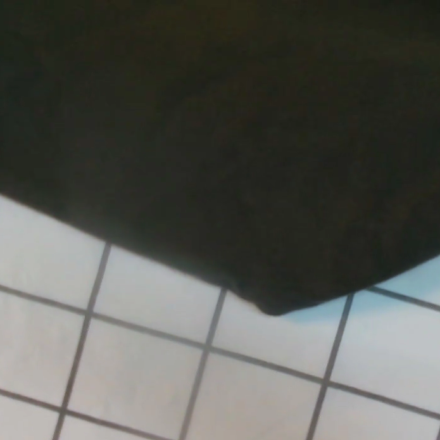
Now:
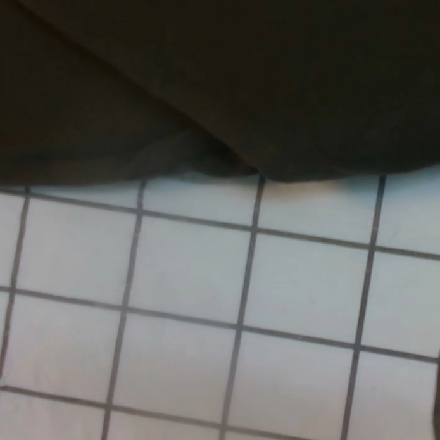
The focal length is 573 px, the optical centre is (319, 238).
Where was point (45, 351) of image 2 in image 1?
[26, 249]
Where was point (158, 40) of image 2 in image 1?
out of view
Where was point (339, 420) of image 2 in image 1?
[325, 354]
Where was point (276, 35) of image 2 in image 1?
out of view
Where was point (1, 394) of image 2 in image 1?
out of view
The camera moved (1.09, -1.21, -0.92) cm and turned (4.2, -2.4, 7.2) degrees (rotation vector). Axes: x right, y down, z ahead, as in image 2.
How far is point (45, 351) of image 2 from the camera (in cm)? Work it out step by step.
Same point in image 1: (26, 249)
Lens distortion: small
Corrected for the turn = (26, 249) rotated by (-4.2, 2.4, -7.2) degrees = (60, 325)
Shift in y = 325 − 351 = -26 px
Pixels from centre = 325 − 238 = 87 px
Depth = (focal length × move down − pixels from centre × move ahead) / shift = (573 × (-1.21) − 87 × (-0.92)) / (-26) = (-693.33 − (-80.04)) / (-26) = -613.29 / (-26) = 23.6 cm
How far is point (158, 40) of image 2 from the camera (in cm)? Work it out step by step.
Same point in image 1: out of view, so can't triangulate
Depth ≈ 22.7 cm
